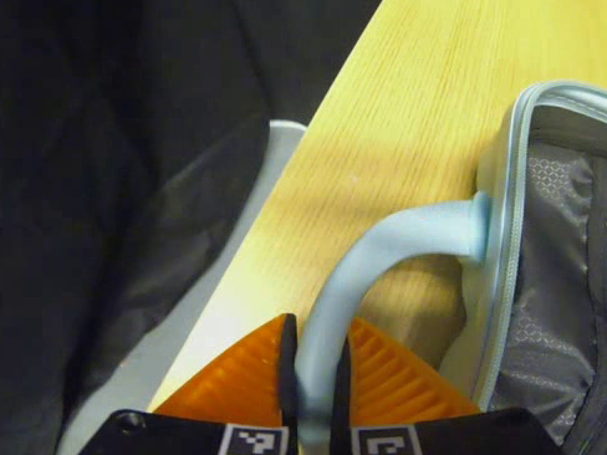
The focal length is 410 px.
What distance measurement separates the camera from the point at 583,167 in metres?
0.18

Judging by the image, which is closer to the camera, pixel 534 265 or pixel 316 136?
pixel 534 265

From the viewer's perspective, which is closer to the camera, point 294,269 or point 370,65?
point 294,269

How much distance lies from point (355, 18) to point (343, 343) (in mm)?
636

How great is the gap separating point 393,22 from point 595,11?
0.862ft

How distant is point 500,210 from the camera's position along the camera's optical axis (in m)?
0.14

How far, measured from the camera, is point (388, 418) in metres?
0.09

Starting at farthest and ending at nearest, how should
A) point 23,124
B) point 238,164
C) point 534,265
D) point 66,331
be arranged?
1. point 238,164
2. point 66,331
3. point 23,124
4. point 534,265

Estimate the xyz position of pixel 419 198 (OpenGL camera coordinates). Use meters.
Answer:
(0.063, 0.017, -0.209)

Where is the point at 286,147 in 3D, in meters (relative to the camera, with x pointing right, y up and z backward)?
(-0.037, 0.197, -0.847)

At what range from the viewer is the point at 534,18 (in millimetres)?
269

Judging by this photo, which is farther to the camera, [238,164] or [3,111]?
[238,164]

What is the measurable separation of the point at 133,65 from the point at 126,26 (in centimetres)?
7.0

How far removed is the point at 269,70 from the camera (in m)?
0.73

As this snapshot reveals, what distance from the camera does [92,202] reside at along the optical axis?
0.52 m

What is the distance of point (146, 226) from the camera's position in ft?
2.21

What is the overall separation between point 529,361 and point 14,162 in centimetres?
48.8

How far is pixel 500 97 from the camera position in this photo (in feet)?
0.77

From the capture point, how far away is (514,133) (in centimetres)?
14.3

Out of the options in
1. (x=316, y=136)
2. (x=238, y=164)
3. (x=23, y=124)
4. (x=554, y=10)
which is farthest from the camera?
(x=238, y=164)

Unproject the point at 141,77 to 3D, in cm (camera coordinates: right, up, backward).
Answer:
(-24.3, 23.9, -51.1)

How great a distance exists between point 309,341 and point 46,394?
0.71m
